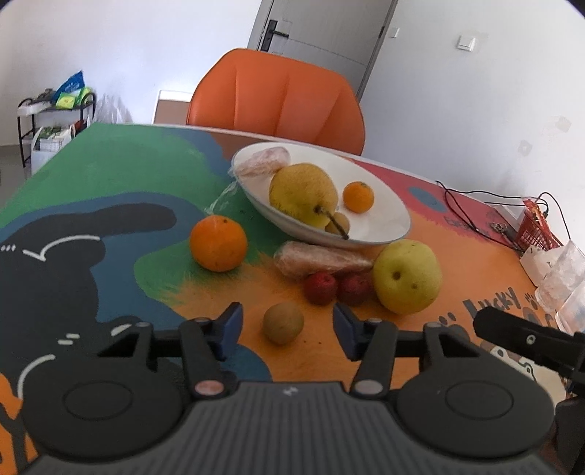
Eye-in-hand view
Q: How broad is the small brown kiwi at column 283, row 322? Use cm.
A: 2.6 centimeters
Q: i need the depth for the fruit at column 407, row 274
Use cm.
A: 18.0 centimeters
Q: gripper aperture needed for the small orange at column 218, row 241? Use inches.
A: 1.7 inches
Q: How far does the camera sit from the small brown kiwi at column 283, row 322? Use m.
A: 0.157 meters
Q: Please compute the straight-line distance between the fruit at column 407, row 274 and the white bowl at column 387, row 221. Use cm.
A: 12.5 centimeters
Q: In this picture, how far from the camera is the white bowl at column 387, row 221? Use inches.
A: 11.5 inches
